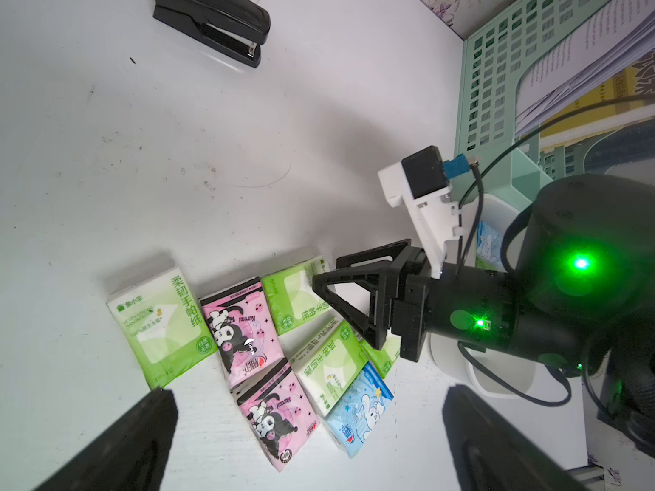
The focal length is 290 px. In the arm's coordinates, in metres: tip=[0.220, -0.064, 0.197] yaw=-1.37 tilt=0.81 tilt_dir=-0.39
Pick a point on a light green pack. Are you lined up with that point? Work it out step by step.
Light green pack: at (156, 313)
Going straight down, the gripper lands at: (211, 335)
Error right in the picture ≈ -0.041 m
Error up in the picture ≈ 0.019 m
Picture right, in the arm's axes = (cos(yaw), sin(yaw)) = (cos(-1.37), sin(-1.37)) = (0.199, -0.980)
Picture up, in the arm's axes = (-sin(yaw), cos(yaw)) = (0.980, 0.199)
Move = error right × picture right + error up × picture up = -0.041 × (0.199, -0.980) + 0.019 × (0.980, 0.199) = (0.010, 0.044) m
Target = tip + move = (0.220, -0.064) + (0.010, 0.044) = (0.230, -0.020) m
Distance to move = √(0.010² + 0.044²) = 0.045 m
Lined up (within 0.02 m)? 0.045 ≥ 0.02, so no
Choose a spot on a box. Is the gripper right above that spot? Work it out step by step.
Box: at (329, 361)
Going straight down, the gripper lands at: (211, 335)
Error right in the picture ≈ 0.113 m
Error up in the picture ≈ -0.030 m
Picture right, in the arm's axes = (cos(yaw), sin(yaw)) = (cos(-1.37), sin(-1.37)) = (0.199, -0.980)
Picture up, in the arm's axes = (-sin(yaw), cos(yaw)) = (0.980, 0.199)
Move = error right × picture right + error up × picture up = 0.113 × (0.199, -0.980) + (-0.030) × (0.980, 0.199) = (-0.007, -0.117) m
Target = tip + move = (0.220, -0.064) + (-0.007, -0.117) = (0.213, -0.181) m
Distance to move = √((-0.007)² + (-0.117)²) = 0.117 m
Lined up (within 0.02 m)? 0.117 ≥ 0.02, so no
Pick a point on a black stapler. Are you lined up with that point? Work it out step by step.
Black stapler: at (196, 10)
Going straight down, the gripper lands at: (211, 335)
Error right in the picture ≈ -0.030 m
Error up in the picture ≈ 0.268 m
Picture right, in the arm's axes = (cos(yaw), sin(yaw)) = (cos(-1.37), sin(-1.37)) = (0.199, -0.980)
Picture up, in the arm's axes = (-sin(yaw), cos(yaw)) = (0.980, 0.199)
Move = error right × picture right + error up × picture up = -0.030 × (0.199, -0.980) + 0.268 × (0.980, 0.199) = (0.257, 0.083) m
Target = tip + move = (0.220, -0.064) + (0.257, 0.083) = (0.477, 0.019) m
Distance to move = √(0.257² + 0.083²) = 0.270 m
Lined up (within 0.02 m)? 0.270 ≥ 0.02, so no
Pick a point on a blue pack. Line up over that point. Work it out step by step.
Blue pack: at (363, 403)
Going straight down, the gripper lands at: (211, 335)
Error right in the picture ≈ 0.155 m
Error up in the picture ≈ -0.074 m
Picture right, in the arm's axes = (cos(yaw), sin(yaw)) = (cos(-1.37), sin(-1.37)) = (0.199, -0.980)
Picture up, in the arm's axes = (-sin(yaw), cos(yaw)) = (0.980, 0.199)
Move = error right × picture right + error up × picture up = 0.155 × (0.199, -0.980) + (-0.074) × (0.980, 0.199) = (-0.042, -0.167) m
Target = tip + move = (0.220, -0.064) + (-0.042, -0.167) = (0.178, -0.231) m
Distance to move = √((-0.042)² + (-0.167)²) = 0.172 m
Lined up before moving (within 0.02 m)? 0.172 ≥ 0.02, so no
